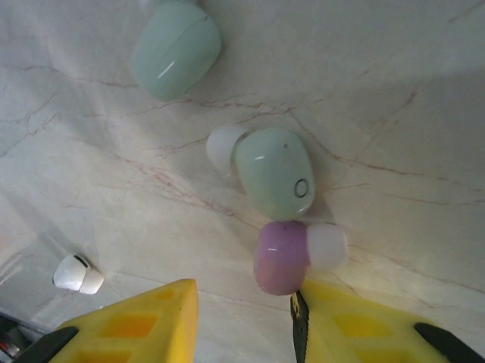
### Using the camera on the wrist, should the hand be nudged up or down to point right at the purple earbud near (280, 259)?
Up.

